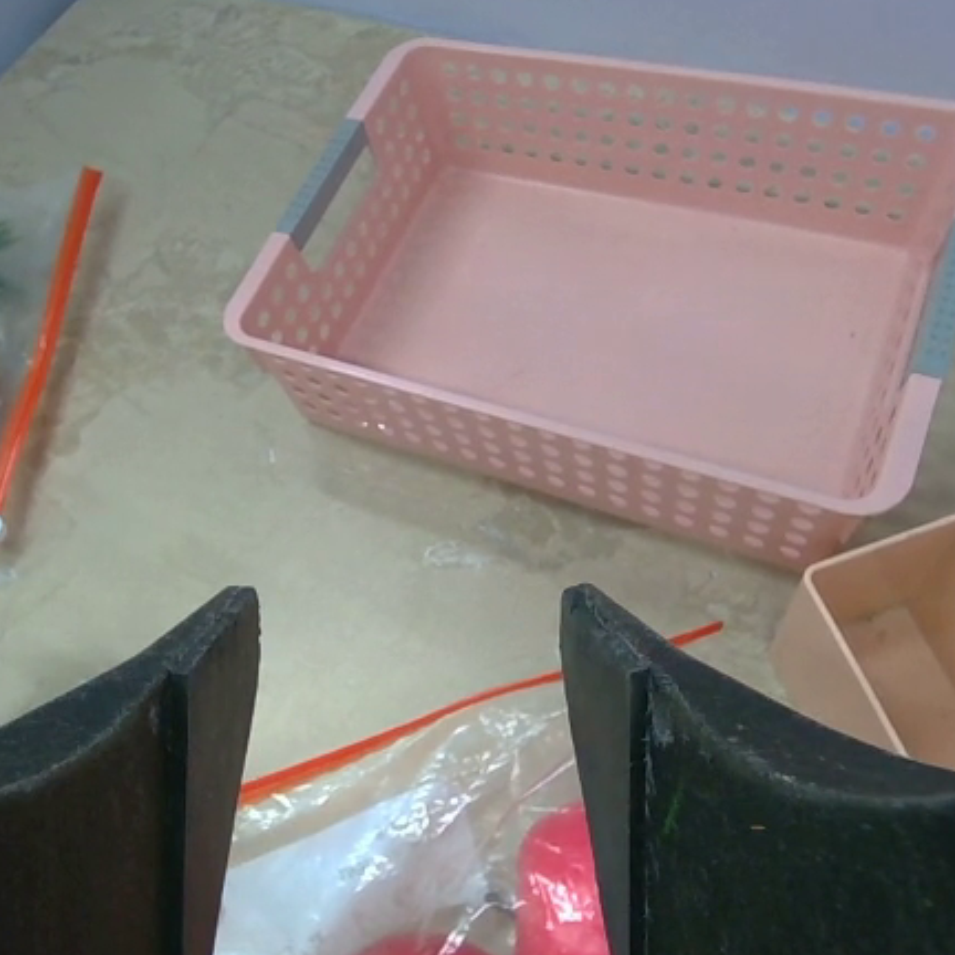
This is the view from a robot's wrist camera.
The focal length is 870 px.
Question: how wide the pink perforated plastic basket is? A rough figure will do.
Answer: Looks like 30 centimetres.

Question: Tell me how far into the scene the pink perforated plastic basket sits, measured from the camera. A rough figure will do.
Answer: I'd say 35 centimetres.

